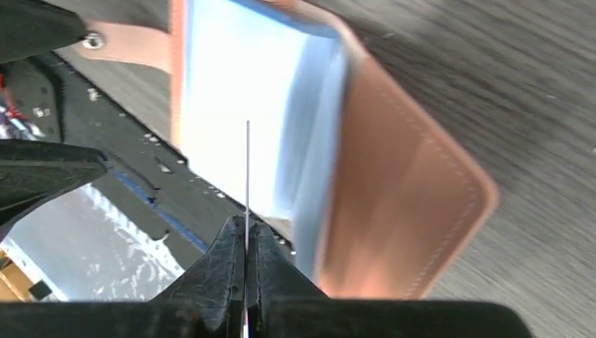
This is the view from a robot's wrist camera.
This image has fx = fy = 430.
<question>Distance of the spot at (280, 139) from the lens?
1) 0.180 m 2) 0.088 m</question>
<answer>1</answer>
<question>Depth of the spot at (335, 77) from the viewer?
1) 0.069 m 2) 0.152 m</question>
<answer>2</answer>
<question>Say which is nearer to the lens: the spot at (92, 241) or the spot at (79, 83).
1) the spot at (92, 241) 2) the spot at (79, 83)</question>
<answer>2</answer>
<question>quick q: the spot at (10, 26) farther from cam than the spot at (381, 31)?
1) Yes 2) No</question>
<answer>1</answer>
